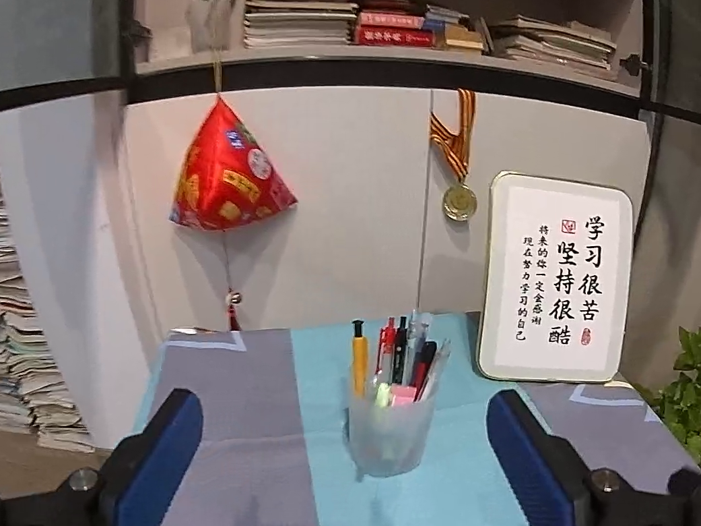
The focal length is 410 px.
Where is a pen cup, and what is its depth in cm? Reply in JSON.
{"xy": [386, 438], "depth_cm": 32.1}
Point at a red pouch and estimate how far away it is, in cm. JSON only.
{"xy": [229, 185], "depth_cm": 52.3}
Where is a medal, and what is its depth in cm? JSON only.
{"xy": [461, 203], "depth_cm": 71.5}
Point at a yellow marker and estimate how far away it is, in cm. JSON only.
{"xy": [360, 350], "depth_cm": 33.9}
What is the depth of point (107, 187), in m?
0.58
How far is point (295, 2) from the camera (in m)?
0.59
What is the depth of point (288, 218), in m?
0.70
